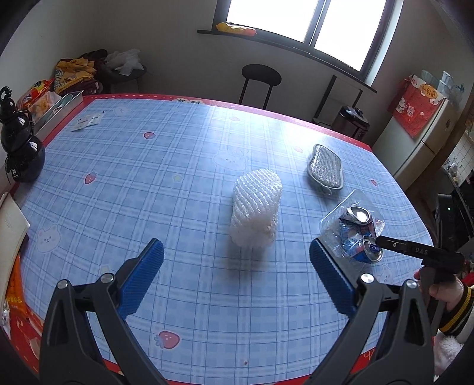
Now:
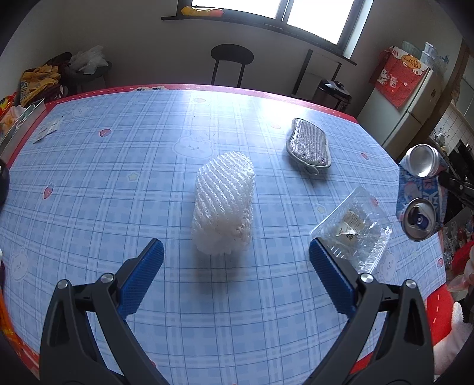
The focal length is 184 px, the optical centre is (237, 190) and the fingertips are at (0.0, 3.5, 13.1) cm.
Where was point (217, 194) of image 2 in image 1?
[255, 200]
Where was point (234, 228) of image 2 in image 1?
[265, 226]
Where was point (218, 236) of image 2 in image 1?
[252, 232]
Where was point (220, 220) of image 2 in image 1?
[256, 219]
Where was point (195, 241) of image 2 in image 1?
[232, 235]
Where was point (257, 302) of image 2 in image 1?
[273, 290]
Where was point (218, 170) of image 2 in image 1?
[254, 182]
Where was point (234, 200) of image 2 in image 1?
[268, 205]
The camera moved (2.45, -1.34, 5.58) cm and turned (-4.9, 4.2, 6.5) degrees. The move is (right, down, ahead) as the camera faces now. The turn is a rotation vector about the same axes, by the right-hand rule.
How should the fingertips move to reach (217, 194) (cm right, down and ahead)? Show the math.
Match in image 1: (255, 200)
Lens distortion: small
Without the rotation = (255, 200) rotated by (4.9, -4.2, -6.5) degrees = (242, 183)
Shift in x = 242 - 217 = 25 px
Pixels from centre = 242 - 237 = 5 px
Depth = (focal length * move right - pixels from centre * move ahead) / shift = (184 * 2.45 - 5 * 5.58) / 25 = (450.8 - 27.9) / 25 = 422.9 / 25 = 16.9 cm
Right of the camera = (x - centre x) * depth / focal length = (217 - 237) * 16.9 / 184 = -1.8 cm
Down from the camera = (y - centre y) * depth / focal length = (194 - 190) * 16.9 / 184 = 0.4 cm
Offset = (right, down, depth) - fingertips = (-1.8, 0.4, 16.9) - (0.0, 3.5, 13.1) = (-1.8, -3.1, 3.8) cm
If I closed now, would that point be between the fingertips? no
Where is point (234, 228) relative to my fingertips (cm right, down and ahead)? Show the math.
Match in image 1: (265, 226)
Lens distortion: small
Without the rotation = (265, 226) rotated by (4.9, -4.2, -6.5) degrees = (254, 207)
Shift in y = 207 - 228 = -21 px
Pixels from centre = 207 - 190 = 17 px
Depth = (focal length * move down - pixels from centre * move ahead) / shift = (184 * (-1.34) - 17 * 5.58) / (-21) = (-246.56 - 94.86) / (-21) = -341.42 / (-21) = 16.3 cm
Right of the camera = (x - centre x) * depth / focal length = (234 - 237) * 16.3 / 184 = -0.3 cm
Down from the camera = (y - centre y) * depth / focal length = (228 - 190) * 16.3 / 184 = 3.4 cm
Offset = (right, down, depth) - fingertips = (-0.3, 3.4, 16.3) - (0.0, 3.5, 13.1) = (-0.3, -0.1, 3.2) cm
If I closed now, would that point be between the fingertips? no
